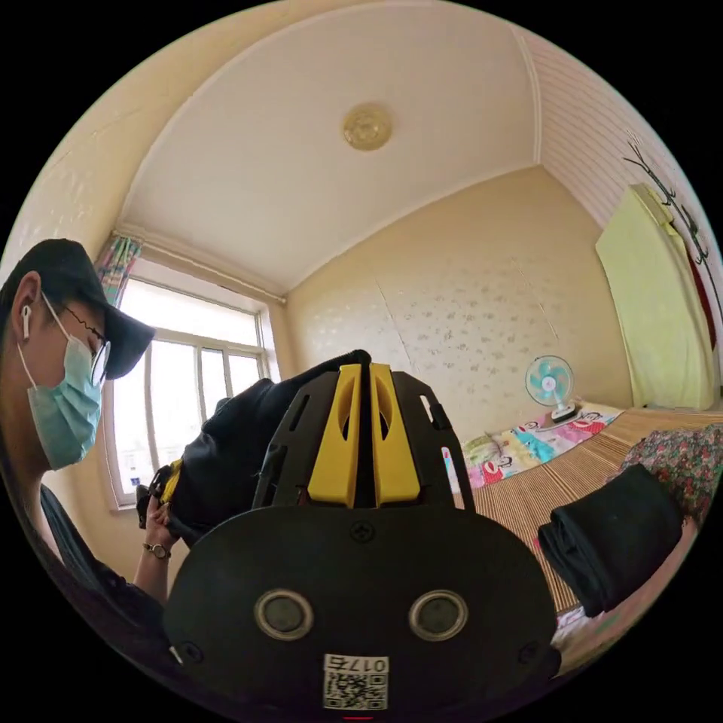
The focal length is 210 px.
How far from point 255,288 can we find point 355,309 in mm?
1617

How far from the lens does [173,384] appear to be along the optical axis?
5.750 feet

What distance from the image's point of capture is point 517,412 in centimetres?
138.2

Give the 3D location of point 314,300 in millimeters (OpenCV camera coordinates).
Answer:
(-621, -855, 2573)

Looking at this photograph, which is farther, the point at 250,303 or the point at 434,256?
the point at 250,303

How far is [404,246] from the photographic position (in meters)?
1.966

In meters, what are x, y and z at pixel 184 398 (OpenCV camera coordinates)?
(-1.947, 0.336, 1.808)

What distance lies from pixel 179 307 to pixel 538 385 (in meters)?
3.770

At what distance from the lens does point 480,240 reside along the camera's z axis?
5.160 ft

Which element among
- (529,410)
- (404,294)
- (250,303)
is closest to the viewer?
(529,410)

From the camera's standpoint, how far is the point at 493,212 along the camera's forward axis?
1.476 m

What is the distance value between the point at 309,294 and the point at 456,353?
6.419ft

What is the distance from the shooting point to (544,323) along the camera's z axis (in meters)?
1.313

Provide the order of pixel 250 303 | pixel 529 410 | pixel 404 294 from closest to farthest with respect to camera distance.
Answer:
pixel 529 410, pixel 404 294, pixel 250 303

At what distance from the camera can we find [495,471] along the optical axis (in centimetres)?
97.2

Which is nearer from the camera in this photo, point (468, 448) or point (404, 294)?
point (468, 448)

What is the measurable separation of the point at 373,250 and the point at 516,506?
2489 millimetres

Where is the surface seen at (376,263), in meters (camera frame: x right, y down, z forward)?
(0.150, -1.116, 2.127)

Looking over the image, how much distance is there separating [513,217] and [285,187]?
7.087 feet

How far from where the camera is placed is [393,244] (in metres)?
2.036

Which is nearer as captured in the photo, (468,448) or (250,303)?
(468,448)

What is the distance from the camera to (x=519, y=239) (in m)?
1.381

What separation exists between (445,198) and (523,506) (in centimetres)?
262.3
